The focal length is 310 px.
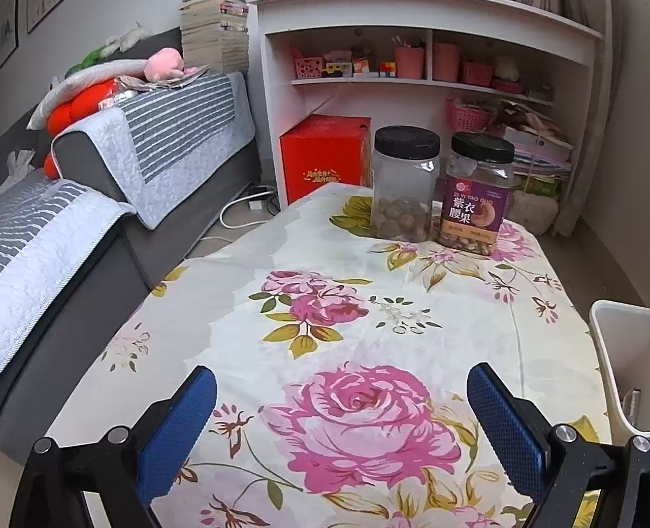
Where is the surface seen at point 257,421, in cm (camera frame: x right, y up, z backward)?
(-6.5, -14.6, -26.2)

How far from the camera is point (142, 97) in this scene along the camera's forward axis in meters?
0.600

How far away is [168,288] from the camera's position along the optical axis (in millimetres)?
427

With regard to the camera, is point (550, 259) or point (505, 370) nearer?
point (505, 370)

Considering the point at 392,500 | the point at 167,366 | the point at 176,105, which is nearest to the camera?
the point at 392,500

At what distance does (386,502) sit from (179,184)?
2.818 ft

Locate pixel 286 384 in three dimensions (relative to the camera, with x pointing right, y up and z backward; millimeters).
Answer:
(-39, -119, -293)

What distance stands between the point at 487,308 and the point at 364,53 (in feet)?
3.285

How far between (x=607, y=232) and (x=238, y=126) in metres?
1.331

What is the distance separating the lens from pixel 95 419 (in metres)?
0.254

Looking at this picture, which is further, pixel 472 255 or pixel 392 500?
pixel 472 255

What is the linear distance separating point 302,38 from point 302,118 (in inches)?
13.18

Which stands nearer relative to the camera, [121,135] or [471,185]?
[471,185]

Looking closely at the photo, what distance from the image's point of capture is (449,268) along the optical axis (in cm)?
40.9

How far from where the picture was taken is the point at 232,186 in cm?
111.0

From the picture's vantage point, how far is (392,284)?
398 millimetres

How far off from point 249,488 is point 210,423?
0.078 meters

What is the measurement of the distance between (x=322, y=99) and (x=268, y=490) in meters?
1.247

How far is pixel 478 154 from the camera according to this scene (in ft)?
1.162

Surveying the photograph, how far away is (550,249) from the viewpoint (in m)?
0.835

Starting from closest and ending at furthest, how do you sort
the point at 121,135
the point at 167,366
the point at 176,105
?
the point at 167,366, the point at 121,135, the point at 176,105

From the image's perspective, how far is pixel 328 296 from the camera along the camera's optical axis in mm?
389

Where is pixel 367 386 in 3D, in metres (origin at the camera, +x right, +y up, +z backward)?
(0.040, -0.118, -0.285)
